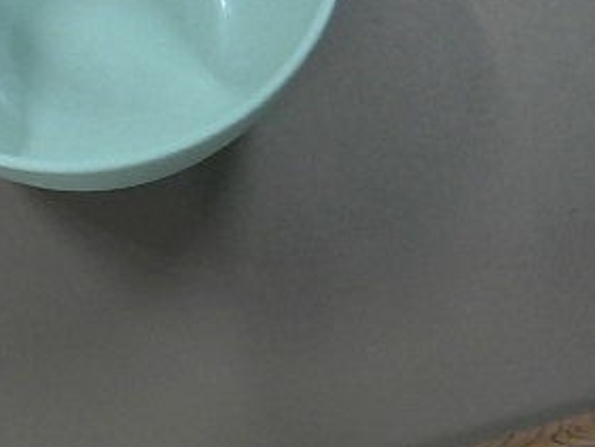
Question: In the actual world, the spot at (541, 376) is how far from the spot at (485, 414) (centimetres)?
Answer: Roughly 1.9 cm.

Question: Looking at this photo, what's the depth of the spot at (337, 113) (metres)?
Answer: Roughly 0.301 m.

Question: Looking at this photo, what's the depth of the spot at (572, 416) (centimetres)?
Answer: Roughly 27.3 cm.

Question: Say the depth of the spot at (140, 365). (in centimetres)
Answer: Roughly 26.8 cm.

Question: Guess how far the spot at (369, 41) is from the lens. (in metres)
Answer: Roughly 0.310 m.

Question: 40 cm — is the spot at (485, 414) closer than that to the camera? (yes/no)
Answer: Yes.

